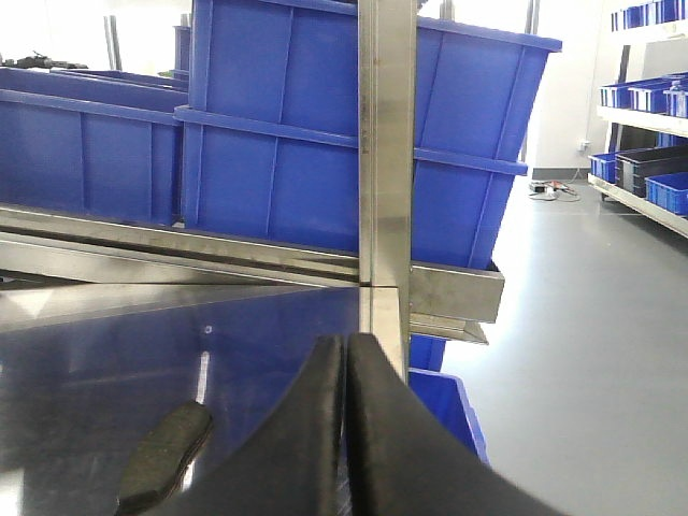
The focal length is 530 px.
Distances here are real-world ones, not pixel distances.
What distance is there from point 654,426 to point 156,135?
5.392 feet

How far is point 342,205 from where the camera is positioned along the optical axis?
728mm

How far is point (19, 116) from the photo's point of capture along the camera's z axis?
750mm

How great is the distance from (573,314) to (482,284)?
185.2 cm

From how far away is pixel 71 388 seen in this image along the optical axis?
451 mm

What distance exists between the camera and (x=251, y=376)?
46.9 centimetres

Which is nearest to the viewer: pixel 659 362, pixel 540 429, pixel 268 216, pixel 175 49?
pixel 268 216

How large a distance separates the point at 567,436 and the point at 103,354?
1.471m

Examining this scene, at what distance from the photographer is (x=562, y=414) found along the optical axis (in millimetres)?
1681

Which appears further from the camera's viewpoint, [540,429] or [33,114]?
[540,429]

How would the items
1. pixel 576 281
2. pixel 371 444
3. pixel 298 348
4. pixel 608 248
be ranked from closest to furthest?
1. pixel 371 444
2. pixel 298 348
3. pixel 576 281
4. pixel 608 248

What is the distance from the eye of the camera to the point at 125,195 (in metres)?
0.784

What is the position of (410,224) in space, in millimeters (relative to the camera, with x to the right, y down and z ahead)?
(80, -21, 629)

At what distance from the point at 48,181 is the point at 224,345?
0.451 m

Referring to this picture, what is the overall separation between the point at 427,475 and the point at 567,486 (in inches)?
61.82

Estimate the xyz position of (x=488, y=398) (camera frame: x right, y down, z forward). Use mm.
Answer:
(482, 516, 1762)

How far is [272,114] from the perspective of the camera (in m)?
0.695

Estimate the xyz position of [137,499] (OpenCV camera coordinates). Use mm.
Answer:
(-122, 154, 320)

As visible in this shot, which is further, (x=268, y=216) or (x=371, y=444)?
(x=268, y=216)

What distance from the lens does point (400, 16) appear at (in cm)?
55.8

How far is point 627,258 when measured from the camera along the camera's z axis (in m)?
2.976

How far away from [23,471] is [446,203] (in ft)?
1.787

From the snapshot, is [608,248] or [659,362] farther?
[608,248]
